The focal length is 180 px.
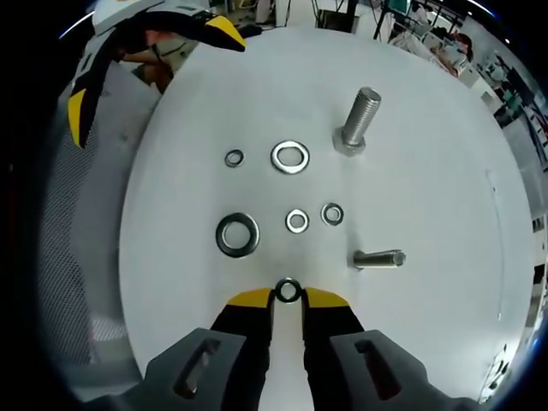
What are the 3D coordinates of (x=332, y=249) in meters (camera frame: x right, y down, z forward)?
(0.041, 0.031, 0.136)

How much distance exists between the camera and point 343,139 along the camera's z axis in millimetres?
150

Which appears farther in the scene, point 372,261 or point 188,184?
point 188,184

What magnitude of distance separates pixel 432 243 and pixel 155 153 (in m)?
0.318

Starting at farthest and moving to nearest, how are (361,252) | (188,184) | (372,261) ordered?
(188,184) → (361,252) → (372,261)

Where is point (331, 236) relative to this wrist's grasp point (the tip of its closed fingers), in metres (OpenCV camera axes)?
(0.037, -0.040, 0.013)

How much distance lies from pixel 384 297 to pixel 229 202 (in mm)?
156

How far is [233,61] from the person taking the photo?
222mm

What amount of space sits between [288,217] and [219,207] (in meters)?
0.059

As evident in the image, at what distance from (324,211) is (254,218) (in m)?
0.056

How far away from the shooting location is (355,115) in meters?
0.121

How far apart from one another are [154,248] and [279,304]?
0.403 ft

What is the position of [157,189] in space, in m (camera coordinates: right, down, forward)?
(-0.126, -0.020, 0.155)

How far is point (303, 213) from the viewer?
144 millimetres

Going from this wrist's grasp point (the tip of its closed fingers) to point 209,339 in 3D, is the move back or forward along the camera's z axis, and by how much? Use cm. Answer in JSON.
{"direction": "back", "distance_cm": 7.0}

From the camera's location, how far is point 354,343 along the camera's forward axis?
5.0 centimetres

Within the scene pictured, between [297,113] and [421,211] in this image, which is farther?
[297,113]

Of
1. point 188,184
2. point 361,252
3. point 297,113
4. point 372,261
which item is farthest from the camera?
point 297,113

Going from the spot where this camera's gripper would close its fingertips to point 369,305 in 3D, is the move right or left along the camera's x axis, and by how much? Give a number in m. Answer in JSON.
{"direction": "right", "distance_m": 0.069}

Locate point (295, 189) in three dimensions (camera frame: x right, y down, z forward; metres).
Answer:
(0.013, -0.017, 0.151)

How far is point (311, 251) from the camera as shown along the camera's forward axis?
13.6 cm

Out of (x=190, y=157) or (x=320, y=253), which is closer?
(x=320, y=253)

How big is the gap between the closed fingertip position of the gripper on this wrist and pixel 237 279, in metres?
0.038

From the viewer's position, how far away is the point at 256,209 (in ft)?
0.481

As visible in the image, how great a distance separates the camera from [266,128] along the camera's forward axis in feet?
0.559

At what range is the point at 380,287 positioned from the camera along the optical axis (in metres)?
0.125

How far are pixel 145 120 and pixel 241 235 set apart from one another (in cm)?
23.2
